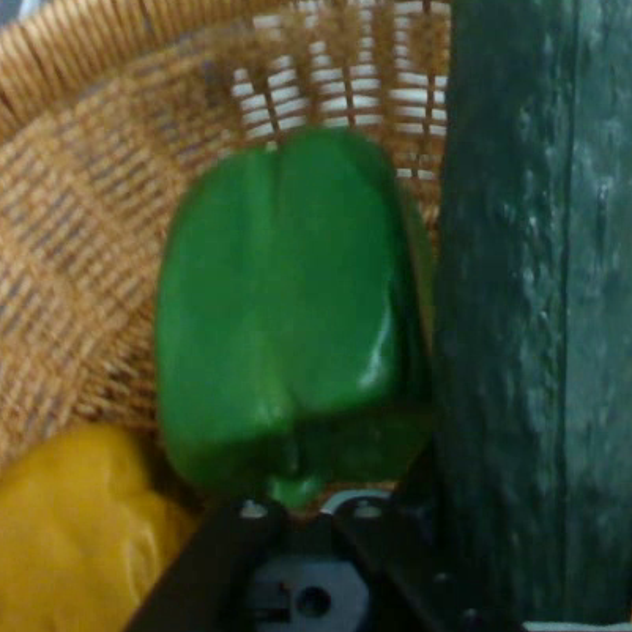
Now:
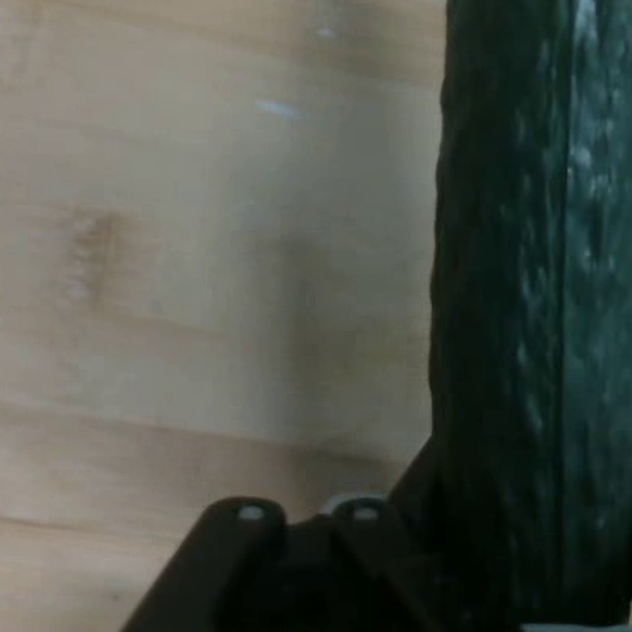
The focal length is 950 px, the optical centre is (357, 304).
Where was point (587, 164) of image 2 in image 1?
moved
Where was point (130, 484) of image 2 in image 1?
out of view
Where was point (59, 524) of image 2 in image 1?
out of view
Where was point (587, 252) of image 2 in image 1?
moved
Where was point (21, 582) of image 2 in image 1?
out of view
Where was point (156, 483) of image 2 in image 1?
out of view
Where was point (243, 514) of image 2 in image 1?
on the gripper
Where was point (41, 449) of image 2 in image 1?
out of view
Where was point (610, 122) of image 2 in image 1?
moved
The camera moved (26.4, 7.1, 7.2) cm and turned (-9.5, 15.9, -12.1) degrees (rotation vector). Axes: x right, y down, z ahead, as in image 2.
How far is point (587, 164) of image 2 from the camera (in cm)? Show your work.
In image 1: it moved, so can't triangulate
Estimated depth ≈ 12.8 cm
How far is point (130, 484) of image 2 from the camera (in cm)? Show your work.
In image 1: out of view, so can't triangulate
Estimated depth ≈ 21.5 cm
